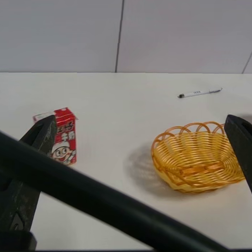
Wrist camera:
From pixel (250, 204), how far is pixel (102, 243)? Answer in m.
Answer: 0.218 meters
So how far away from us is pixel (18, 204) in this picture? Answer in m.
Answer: 0.073 meters
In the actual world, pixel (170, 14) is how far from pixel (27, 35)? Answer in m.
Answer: 0.328 meters
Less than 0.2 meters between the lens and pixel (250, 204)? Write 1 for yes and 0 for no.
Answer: 0
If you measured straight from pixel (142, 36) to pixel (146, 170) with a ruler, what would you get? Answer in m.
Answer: 0.349 meters
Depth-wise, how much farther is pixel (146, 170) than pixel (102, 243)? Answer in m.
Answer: 0.093 meters
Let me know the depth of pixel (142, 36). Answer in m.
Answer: 0.558 meters
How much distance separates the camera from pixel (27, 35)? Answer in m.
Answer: 0.502 meters
